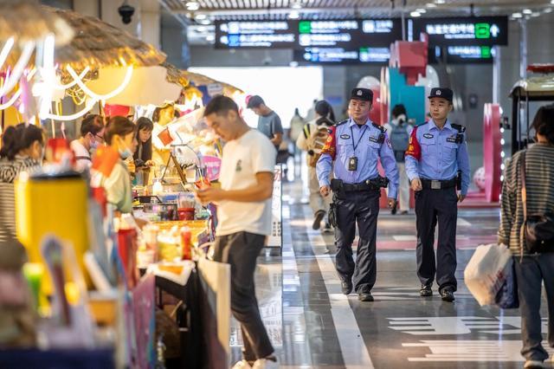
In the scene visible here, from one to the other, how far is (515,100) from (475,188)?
34.6ft

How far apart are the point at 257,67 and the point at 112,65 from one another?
172ft

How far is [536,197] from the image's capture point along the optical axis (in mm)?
9739

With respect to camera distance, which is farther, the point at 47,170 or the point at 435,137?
the point at 435,137

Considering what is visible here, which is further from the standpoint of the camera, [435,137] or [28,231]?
[435,137]

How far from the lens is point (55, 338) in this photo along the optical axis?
559 centimetres

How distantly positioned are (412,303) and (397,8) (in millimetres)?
20828

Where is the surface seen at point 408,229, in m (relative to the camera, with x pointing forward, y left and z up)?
(22.94, -1.98, -0.69)

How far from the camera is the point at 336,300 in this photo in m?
14.0

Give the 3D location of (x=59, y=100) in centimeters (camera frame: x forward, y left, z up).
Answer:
(1524, 218, 84)

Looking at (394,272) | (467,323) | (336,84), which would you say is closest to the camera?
(467,323)

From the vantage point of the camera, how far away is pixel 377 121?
29.9m

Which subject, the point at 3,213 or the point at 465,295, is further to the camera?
the point at 465,295

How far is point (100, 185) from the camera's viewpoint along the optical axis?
8.60 metres

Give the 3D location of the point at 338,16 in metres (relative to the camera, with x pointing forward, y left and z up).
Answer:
(37.75, -1.54, 4.18)

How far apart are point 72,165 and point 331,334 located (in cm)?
511

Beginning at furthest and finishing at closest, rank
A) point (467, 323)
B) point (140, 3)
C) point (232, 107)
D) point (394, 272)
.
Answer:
point (140, 3) → point (394, 272) → point (467, 323) → point (232, 107)

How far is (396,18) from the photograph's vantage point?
30.7 m

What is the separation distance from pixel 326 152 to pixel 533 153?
452cm

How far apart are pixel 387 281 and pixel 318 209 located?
22.0ft

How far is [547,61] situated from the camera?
43789 mm

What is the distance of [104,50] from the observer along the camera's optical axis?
36.4 feet

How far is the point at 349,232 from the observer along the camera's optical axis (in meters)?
14.0
